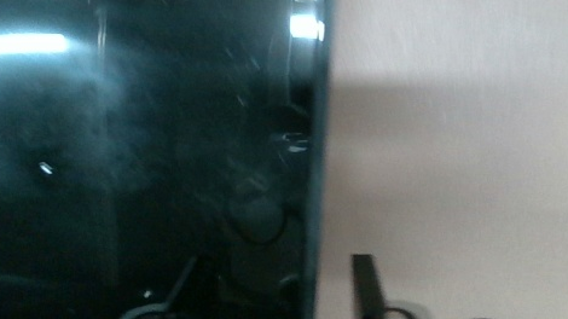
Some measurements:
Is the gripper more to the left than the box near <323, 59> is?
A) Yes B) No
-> A
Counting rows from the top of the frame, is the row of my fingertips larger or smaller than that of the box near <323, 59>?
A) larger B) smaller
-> A
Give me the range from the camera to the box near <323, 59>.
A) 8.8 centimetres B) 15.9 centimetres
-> B
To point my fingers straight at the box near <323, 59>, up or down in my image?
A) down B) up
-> B
